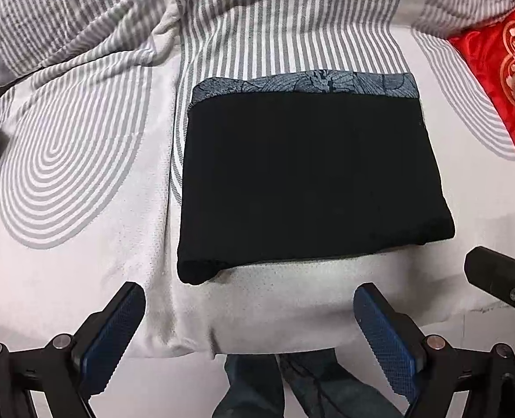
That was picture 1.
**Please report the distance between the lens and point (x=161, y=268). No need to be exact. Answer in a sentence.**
That's 0.34m.

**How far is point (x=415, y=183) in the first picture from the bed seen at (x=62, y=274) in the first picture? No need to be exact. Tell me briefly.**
Straight line: 0.46m.

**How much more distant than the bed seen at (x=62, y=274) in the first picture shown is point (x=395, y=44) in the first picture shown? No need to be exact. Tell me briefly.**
0.07m more distance.

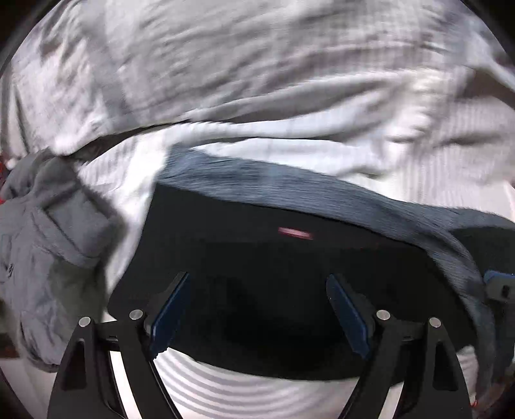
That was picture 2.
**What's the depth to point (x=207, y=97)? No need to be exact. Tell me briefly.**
0.20m from the camera.

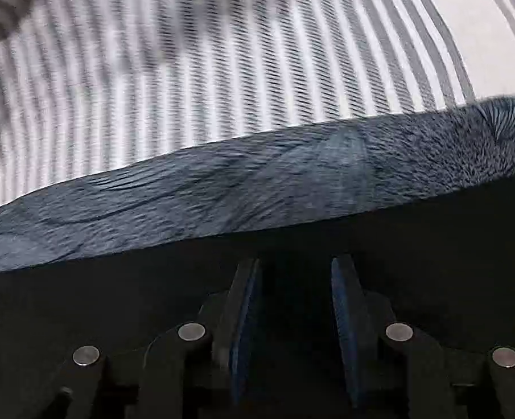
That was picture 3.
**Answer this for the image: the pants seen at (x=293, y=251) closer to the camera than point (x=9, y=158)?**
yes

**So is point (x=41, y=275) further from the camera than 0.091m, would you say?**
yes

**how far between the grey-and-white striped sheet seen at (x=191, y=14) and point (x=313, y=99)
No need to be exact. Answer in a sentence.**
That's roughly 0.08m.

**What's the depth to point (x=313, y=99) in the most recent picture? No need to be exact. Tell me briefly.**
Depth: 0.17m.

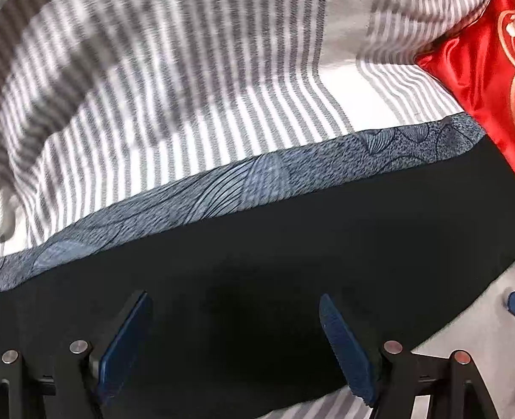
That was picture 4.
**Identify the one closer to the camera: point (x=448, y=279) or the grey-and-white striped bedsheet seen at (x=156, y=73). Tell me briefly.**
Should be point (x=448, y=279).

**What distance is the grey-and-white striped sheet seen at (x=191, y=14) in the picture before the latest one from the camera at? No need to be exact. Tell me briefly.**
Approximately 0.16m.

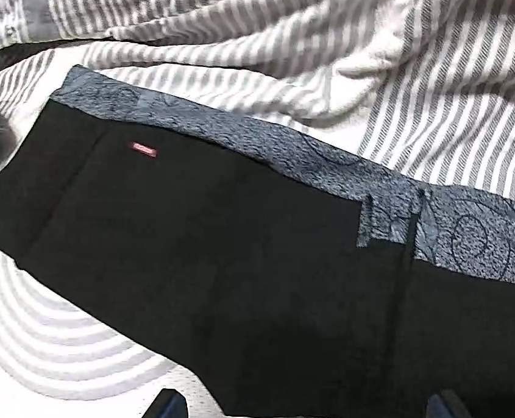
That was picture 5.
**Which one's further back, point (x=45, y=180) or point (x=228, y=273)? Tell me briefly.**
Point (x=45, y=180), by depth.

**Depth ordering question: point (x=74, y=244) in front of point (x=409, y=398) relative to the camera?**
no

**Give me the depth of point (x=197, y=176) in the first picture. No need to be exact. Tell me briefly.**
About 0.26m.

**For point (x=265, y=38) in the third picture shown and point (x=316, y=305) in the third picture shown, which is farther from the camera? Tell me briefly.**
Point (x=265, y=38) in the third picture shown, I'd say.

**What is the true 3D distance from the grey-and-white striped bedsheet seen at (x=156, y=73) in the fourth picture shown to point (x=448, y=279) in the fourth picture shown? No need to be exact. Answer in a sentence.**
That's roughly 0.28m.

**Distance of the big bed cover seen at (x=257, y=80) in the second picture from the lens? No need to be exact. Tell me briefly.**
Approximately 0.18m.

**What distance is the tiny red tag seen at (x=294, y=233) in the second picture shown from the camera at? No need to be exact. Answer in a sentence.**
I'd estimate 0.19m.

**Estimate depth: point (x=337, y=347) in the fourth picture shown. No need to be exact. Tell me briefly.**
Estimated at 0.08m.

